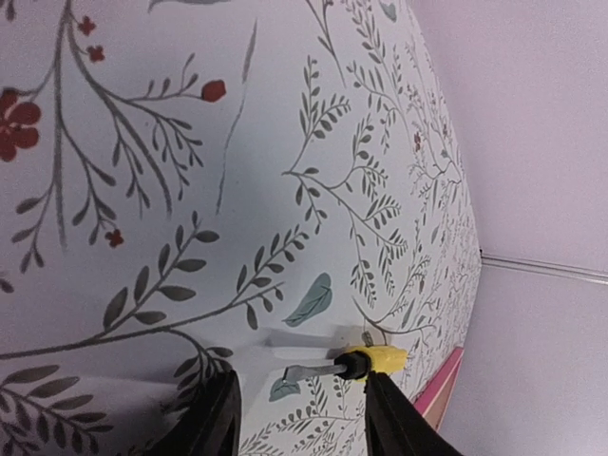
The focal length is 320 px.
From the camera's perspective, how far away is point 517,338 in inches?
30.17

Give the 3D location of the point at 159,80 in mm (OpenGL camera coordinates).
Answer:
(-33, 34, -66)

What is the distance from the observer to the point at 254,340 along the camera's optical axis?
105mm

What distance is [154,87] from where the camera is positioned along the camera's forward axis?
0.065 metres

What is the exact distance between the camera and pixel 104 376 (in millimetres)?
62

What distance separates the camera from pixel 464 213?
0.424 meters

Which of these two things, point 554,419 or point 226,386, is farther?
point 554,419

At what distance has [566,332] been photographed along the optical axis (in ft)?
2.251

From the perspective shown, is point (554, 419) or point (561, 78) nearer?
point (561, 78)

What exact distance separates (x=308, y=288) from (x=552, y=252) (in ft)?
2.776

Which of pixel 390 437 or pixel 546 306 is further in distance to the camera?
pixel 546 306

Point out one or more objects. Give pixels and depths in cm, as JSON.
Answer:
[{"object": "yellow-handled screwdriver", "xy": [375, 360], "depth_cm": 16.0}]

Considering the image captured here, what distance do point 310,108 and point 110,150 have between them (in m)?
0.074

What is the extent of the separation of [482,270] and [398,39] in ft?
3.000

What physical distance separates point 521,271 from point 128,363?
1.045 metres

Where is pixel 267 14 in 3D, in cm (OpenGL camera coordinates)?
(-1.1, 6.7, -8.9)

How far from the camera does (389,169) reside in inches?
6.99

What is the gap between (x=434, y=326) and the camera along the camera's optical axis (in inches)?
14.09
